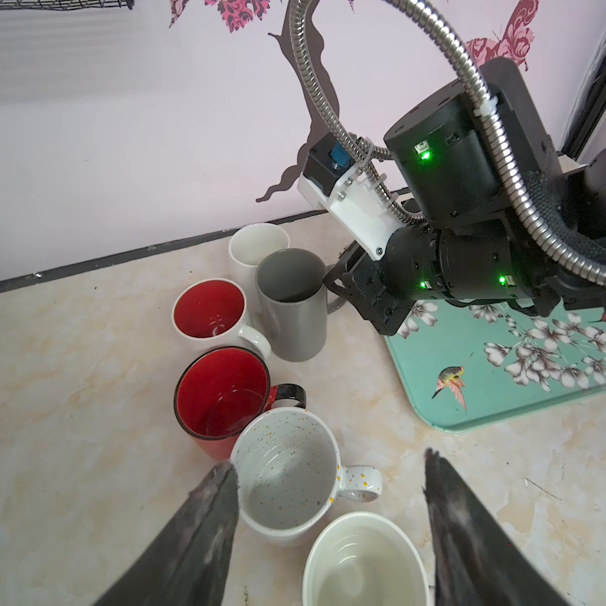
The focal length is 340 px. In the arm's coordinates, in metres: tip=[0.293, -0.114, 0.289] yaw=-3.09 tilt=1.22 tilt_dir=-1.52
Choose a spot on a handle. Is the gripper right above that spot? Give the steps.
Handle: pixel (360, 478)
Where the gripper would land: (331, 583)
Gap right in the image ~ 0.025 m
Gap up in the image ~ 0.055 m
Image right, in the arm's axes = (cos(yaw), sin(yaw)) = (cos(-3.09), sin(-3.09)) = (-0.999, -0.052)
Image up, in the arm's axes = (-sin(yaw), cos(yaw)) = (0.052, -0.999)
Move = gap right * image right + gap up * image up = 0.025 * (-0.999, -0.052) + 0.055 * (0.052, -0.999) = (-0.022, -0.056) m
Target = tip + move = (0.293, -0.114) + (-0.022, -0.056) = (0.271, -0.170) m
Distance to move = sqrt((-0.022)**2 + (-0.056)**2) = 0.060 m
Lined up (within 0.02 m)? 0.060 >= 0.02, so no
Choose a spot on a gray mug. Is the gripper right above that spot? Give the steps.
Gray mug: pixel (290, 272)
Where the gripper would land: (331, 583)
Gap right in the image ~ -0.045 m
Gap up in the image ~ 0.266 m
Image right, in the arm's axes = (cos(yaw), sin(yaw)) = (cos(-3.09), sin(-3.09)) = (-0.999, -0.052)
Image up, in the arm's axes = (-sin(yaw), cos(yaw)) = (0.052, -0.999)
Move = gap right * image right + gap up * image up = -0.045 * (-0.999, -0.052) + 0.266 * (0.052, -0.999) = (0.059, -0.263) m
Target = tip + move = (0.293, -0.114) + (0.059, -0.263) = (0.352, -0.377) m
Distance to move = sqrt(0.059**2 + (-0.263)**2) = 0.270 m
Lined up (within 0.02 m)? 0.270 >= 0.02, so no
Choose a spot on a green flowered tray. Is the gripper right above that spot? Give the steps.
Green flowered tray: pixel (495, 358)
Where the gripper would land: (331, 583)
Gap right in the image ~ 0.214 m
Gap up in the image ~ 0.209 m
Image right, in the arm's axes = (cos(yaw), sin(yaw)) = (cos(-3.09), sin(-3.09)) = (-0.999, -0.052)
Image up, in the arm's axes = (-sin(yaw), cos(yaw)) = (0.052, -0.999)
Move = gap right * image right + gap up * image up = 0.214 * (-0.999, -0.052) + 0.209 * (0.052, -0.999) = (-0.203, -0.220) m
Target = tip + move = (0.293, -0.114) + (-0.203, -0.220) = (0.090, -0.334) m
Distance to move = sqrt((-0.203)**2 + (-0.220)**2) = 0.299 m
Lined up (within 0.02 m)? 0.299 >= 0.02, so no
